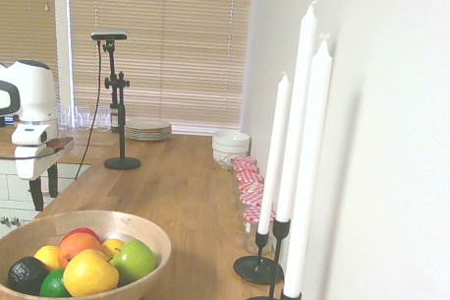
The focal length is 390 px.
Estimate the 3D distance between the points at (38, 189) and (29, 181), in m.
0.027
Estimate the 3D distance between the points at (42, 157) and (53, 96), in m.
0.145
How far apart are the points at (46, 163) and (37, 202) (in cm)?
9.6
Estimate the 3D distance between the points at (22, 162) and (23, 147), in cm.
3.5
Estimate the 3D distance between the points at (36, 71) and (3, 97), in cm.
9.4
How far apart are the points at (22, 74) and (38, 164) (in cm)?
20.3
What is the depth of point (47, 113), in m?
0.891
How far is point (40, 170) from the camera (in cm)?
90.6
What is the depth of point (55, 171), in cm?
101.4
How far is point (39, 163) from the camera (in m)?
0.899
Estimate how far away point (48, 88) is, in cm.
87.5
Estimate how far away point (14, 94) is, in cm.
85.3
